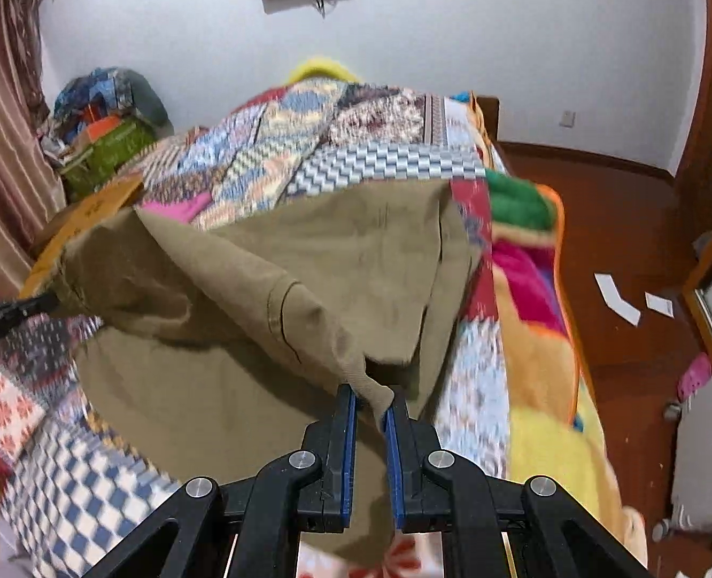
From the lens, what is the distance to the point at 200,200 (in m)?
0.525

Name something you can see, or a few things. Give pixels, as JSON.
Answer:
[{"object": "pants", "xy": [289, 282]}]

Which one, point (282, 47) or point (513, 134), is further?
point (513, 134)

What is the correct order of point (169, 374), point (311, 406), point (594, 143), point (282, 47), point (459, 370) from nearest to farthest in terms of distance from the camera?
point (311, 406) → point (169, 374) → point (459, 370) → point (282, 47) → point (594, 143)

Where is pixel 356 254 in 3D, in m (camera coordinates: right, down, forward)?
(0.001, -0.028, 0.267)

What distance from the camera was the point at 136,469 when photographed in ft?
0.496

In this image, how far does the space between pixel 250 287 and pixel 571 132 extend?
191.6 centimetres

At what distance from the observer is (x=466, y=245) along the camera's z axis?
11.07 inches

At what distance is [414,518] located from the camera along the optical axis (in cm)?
5.7

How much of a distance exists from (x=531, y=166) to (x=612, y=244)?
61.7 cm

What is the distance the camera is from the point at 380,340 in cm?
19.8

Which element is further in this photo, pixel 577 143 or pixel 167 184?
pixel 577 143

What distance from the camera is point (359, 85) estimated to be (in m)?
0.744

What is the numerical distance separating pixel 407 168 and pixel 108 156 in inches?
64.18

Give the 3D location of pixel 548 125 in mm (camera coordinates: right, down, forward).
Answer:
(993, -884, 1370)

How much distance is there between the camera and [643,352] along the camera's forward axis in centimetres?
71.3

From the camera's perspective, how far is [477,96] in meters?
0.825

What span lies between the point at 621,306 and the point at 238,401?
3.794 ft
